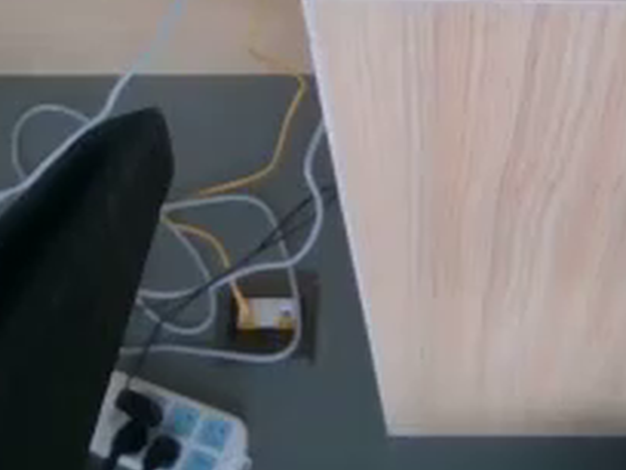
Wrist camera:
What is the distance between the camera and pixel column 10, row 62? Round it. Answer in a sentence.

The depth is 124 centimetres.

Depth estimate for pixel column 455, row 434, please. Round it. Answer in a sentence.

The camera is 100 centimetres from pixel column 455, row 434.

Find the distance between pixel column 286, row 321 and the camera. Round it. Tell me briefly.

Looks like 111 centimetres.

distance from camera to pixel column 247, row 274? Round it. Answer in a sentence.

It's 113 centimetres away.

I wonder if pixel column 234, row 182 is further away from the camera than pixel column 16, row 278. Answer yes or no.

yes

